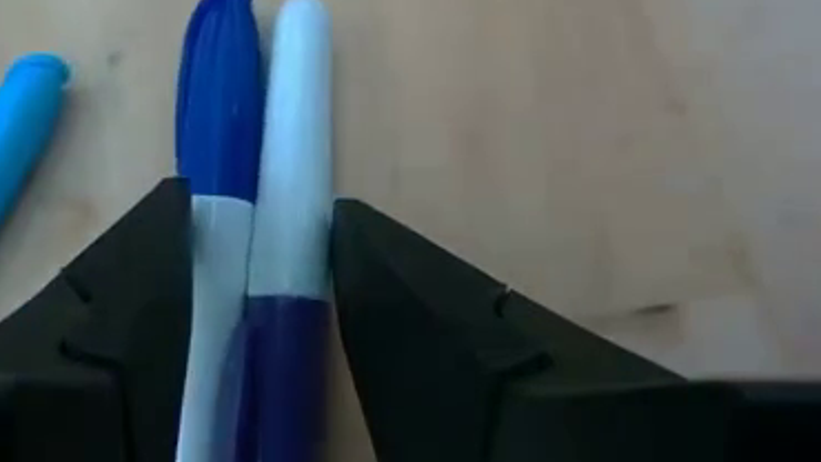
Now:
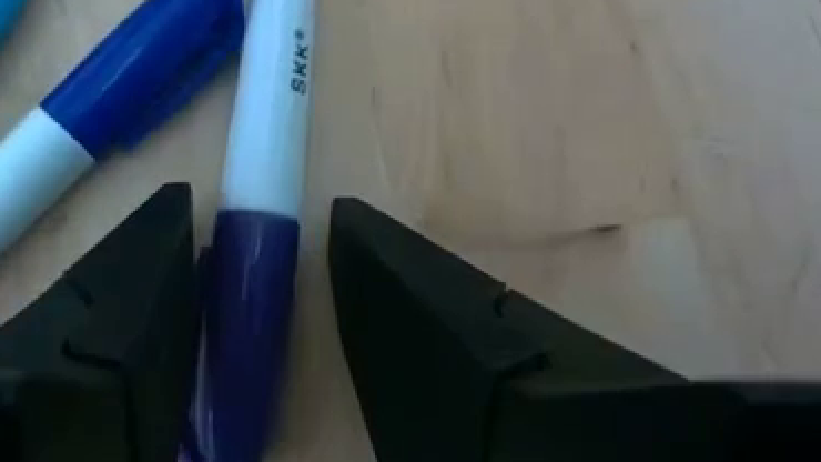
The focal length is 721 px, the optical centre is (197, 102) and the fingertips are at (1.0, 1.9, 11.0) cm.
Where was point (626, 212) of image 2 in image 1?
[681, 290]
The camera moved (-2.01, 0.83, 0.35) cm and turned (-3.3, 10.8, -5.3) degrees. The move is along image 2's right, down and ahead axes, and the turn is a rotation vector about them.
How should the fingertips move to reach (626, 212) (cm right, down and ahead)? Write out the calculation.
Same point in image 1: (681, 290)
Lens distortion: small
With the camera's turn undone = (681, 290) rotated by (3.3, -10.8, 5.3) degrees = (485, 264)
Disparity in x = 485 − 626 = -141 px
Pixels from centre = 485 − 197 = 288 px
Depth = (focal length × move right − pixels from centre × move ahead) / disparity = (721 × (-2.01) − 288 × 0.35) / (-141) = (-1449.21 − 100.8) / (-141) = -1550.01 / (-141) = 11.0 cm
Right of the camera = (x − centre x) × depth / focal length = (626 − 197) × 11.0 / 721 = 6.5 cm
Down from the camera = (y − centre y) × depth / focal length = (212 − 102) × 11.0 / 721 = 1.7 cm
Offset = (right, down, depth) − fingertips = (6.5, 1.7, 11.0) − (1.0, 1.9, 11.0) = (5.5, -0.2, 0.0) cm
Between the fingers? no
